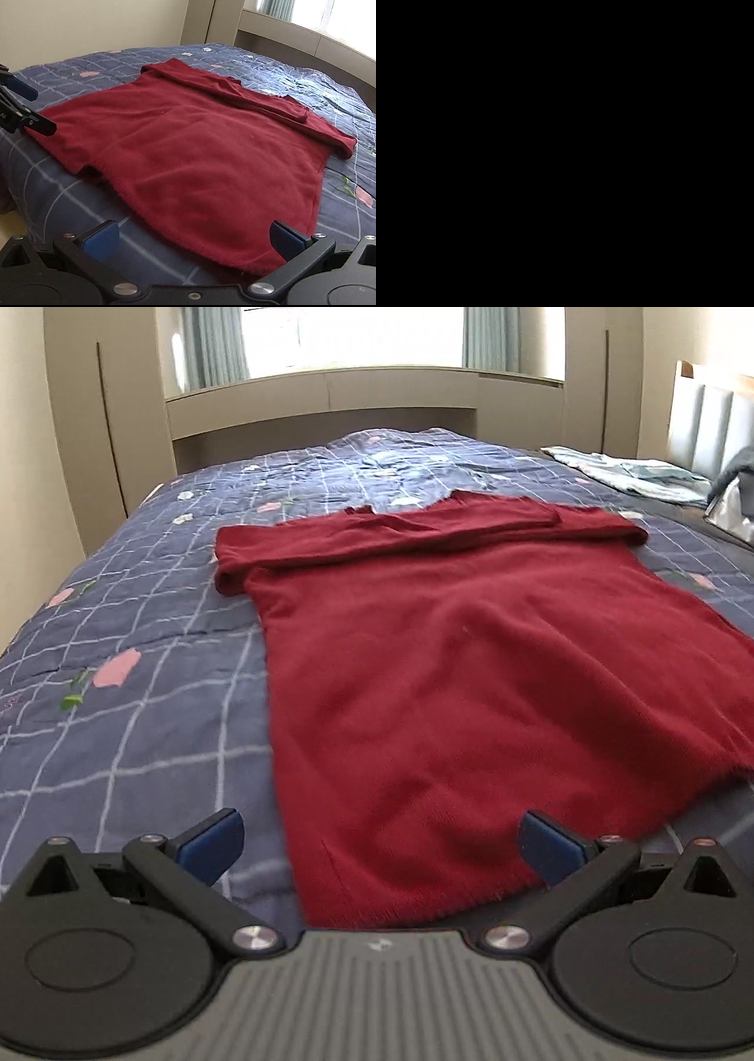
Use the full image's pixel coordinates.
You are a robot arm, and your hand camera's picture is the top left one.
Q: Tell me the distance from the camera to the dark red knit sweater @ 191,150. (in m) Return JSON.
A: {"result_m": 0.26}
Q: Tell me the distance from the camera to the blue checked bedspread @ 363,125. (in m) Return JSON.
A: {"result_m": 0.61}
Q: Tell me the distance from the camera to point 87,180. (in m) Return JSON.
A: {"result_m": 0.21}
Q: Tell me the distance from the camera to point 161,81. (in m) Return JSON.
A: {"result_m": 0.49}
